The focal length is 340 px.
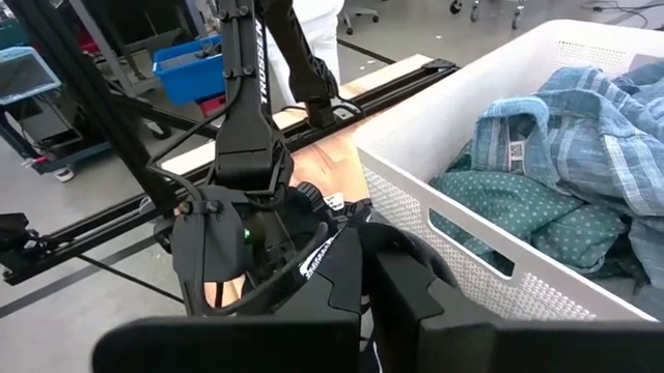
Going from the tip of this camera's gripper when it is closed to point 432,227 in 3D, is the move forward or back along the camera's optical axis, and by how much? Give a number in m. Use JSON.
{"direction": "forward", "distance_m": 0.196}

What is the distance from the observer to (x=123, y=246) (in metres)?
1.65

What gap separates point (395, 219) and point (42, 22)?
50.6 centimetres

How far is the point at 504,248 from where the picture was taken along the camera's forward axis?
232 mm

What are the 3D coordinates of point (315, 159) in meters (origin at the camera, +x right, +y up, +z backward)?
(-0.038, 0.061, -0.684)

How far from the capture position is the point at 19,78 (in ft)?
5.81

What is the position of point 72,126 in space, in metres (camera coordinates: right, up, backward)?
(-1.700, 0.401, -2.151)

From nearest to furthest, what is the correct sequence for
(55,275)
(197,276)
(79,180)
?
(197,276) < (55,275) < (79,180)

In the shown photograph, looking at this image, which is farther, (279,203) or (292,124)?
(292,124)

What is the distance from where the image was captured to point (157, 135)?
233.1 centimetres

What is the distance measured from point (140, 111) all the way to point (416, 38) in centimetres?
291.3

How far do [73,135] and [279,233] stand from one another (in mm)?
2535

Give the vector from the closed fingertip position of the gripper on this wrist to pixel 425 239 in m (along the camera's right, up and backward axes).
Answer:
(0.078, -0.031, -0.217)

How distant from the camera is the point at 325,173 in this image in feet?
2.12

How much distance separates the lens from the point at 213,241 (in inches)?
10.63

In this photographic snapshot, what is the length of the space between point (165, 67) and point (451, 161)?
1.89 m

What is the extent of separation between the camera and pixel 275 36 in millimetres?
515

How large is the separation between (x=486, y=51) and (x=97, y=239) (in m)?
2.78

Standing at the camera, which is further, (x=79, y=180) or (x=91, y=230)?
(x=79, y=180)

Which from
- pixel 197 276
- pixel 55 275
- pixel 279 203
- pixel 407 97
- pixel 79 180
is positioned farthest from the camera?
pixel 79 180

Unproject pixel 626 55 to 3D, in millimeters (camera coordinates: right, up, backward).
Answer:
(348, 160, -397)

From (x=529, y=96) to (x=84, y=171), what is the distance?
2637 mm

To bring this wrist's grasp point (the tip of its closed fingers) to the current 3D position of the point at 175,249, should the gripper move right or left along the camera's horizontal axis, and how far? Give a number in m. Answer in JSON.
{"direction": "left", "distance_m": 0.140}

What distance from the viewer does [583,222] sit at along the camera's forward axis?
313 mm

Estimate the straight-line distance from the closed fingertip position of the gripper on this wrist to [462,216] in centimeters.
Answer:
16.4

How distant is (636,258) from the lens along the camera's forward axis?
317mm

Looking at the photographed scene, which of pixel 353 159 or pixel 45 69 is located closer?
pixel 353 159
